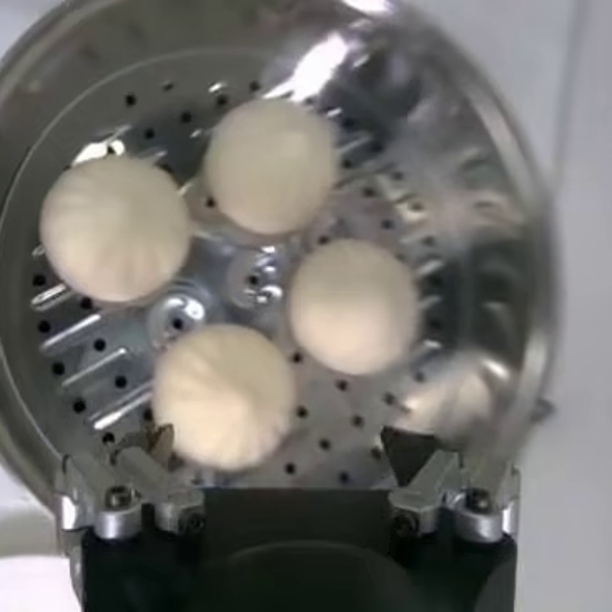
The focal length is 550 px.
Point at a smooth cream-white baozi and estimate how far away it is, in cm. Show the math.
Location: (117, 228)
Endpoints: (47, 257), (182, 199)
Apparent size = √((182 - 47)² + (257 - 199)²) = 147 px
Actual size ≈ 7.1 cm
Depth = focal length · actual size / apparent size = 550 · 7.1 / 147 = 26.6 cm
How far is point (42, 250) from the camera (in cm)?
28.9
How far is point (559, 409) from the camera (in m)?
0.502
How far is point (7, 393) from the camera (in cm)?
24.8
